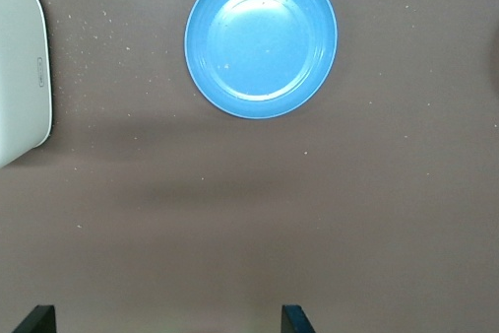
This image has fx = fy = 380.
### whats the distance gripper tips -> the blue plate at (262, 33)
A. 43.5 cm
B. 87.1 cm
A. 43.5 cm

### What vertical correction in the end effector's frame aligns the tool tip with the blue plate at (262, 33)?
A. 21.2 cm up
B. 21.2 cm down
A. 21.2 cm up

